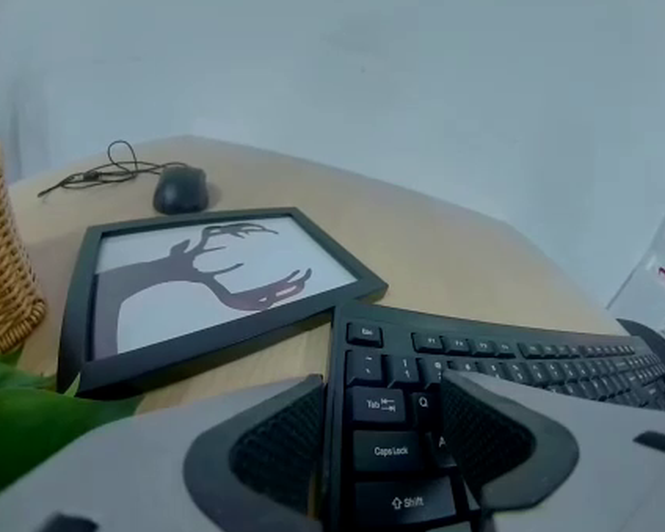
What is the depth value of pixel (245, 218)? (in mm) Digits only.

229

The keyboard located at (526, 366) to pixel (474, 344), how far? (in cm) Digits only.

4.1

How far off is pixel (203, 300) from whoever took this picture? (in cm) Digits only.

13.9

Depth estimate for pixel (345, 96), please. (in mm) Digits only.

473

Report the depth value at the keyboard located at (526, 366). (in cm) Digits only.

11.4

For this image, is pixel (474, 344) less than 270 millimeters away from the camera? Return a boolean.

True

